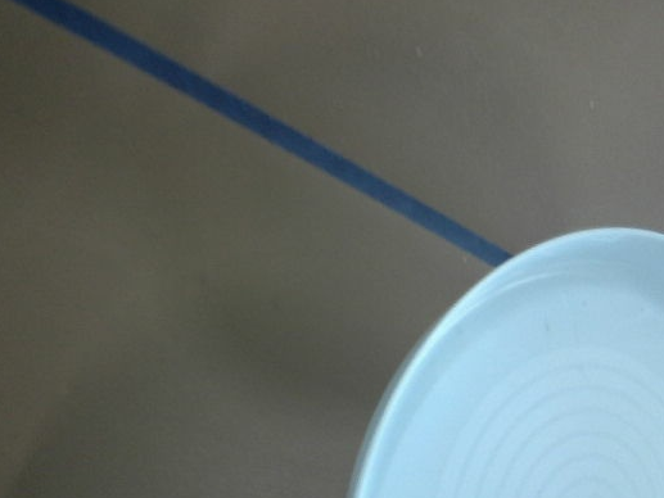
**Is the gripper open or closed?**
No gripper is visible in the photo, so I can't tell.

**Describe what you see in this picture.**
Part of a pale blue plate or shallow dish with faint rings in its middle sits on a grey-brown surface, with a dark blue strip running diagonally towards it.

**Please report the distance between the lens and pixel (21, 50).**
21.8 cm

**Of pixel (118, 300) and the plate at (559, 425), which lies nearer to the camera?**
the plate at (559, 425)

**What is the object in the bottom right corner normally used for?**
Holding or serving food

